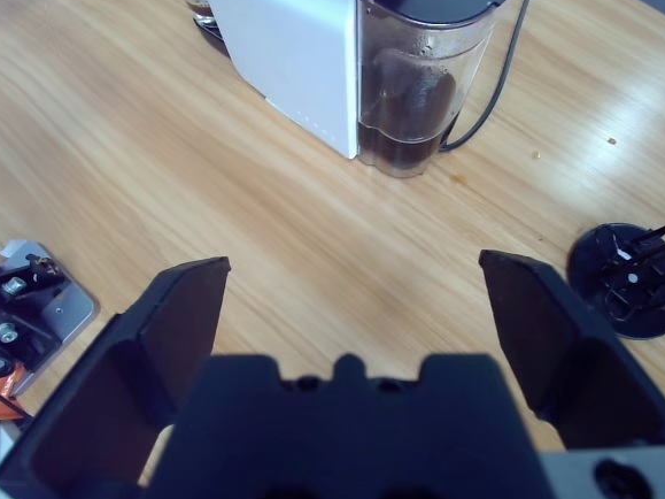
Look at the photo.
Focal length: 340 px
- What is the depth value of the tank seen at 414,86? No need to be exact. Reply in plain English.
- Measured from the camera, the tank seen at 414,86 is 25 cm away.
- How far back from the spot at 427,94 is the spot at 611,71 along the optical axis? No need to be exact. Reply in plain English.
- The front-to-back separation from the spot at 427,94 back to the spot at 611,71 is 14 cm.
- Which is further off, the spot at 411,147 or the spot at 431,6? Reply in plain English.
- Of the pair the spot at 411,147 and the spot at 431,6, the one farther out is the spot at 411,147.
- How far off is the spot at 639,240 from whoever took this picture? No need to be exact. Reply in plain English.
- The depth at the spot at 639,240 is 31 cm.
